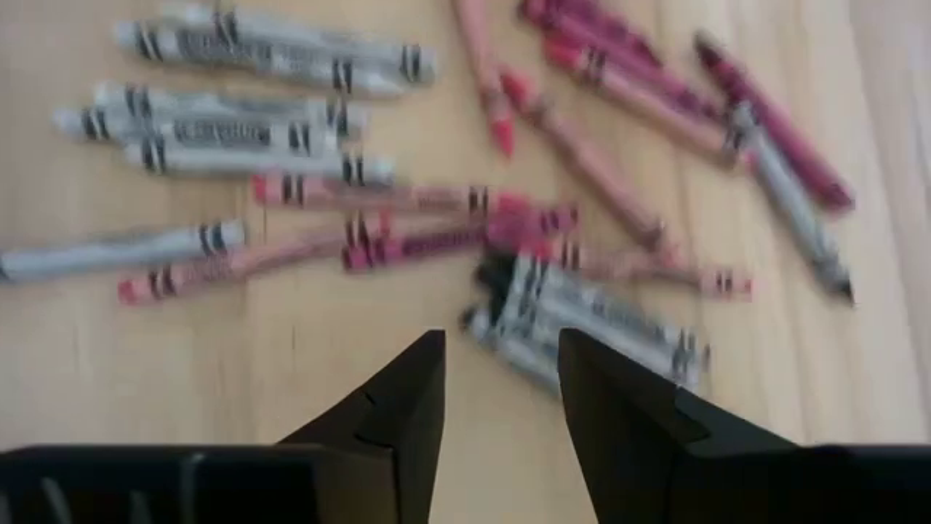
Q: Would a left-to-right scan of this photo reach the pink-tipped crayon near [179, 278] before the grey crayon near [777, 176]? Answer in JSON.
A: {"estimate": "yes"}
Q: Suppose the pink-tipped crayon near [179, 278] got nudged directly away from the pinkish-red crayon near [819, 176]. Would it move to the right or left in the image? Answer in JSON.
A: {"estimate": "left"}
Q: Starting from the middle of the photo, should the arm slide right or left to avoid the grey crayon near [777, 176]? Answer in JSON.
A: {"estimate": "left"}
Q: Which is safer from a crop that removes the bottom part of the photo, the pinkish-red crayon near [819, 176] or the pink-tipped crayon near [179, 278]? Answer in JSON.
A: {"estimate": "the pinkish-red crayon"}
